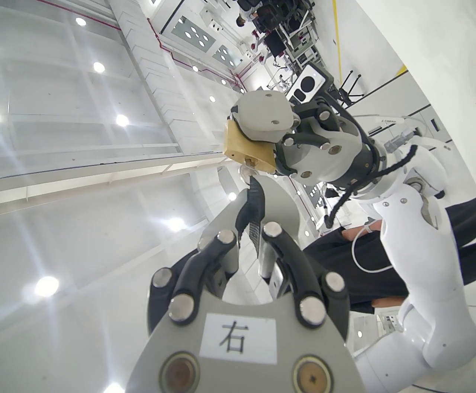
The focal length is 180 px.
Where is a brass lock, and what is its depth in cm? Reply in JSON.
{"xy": [246, 149], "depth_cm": 16.3}
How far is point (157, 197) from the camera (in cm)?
335.5
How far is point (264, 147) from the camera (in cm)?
17.2
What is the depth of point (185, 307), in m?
0.06
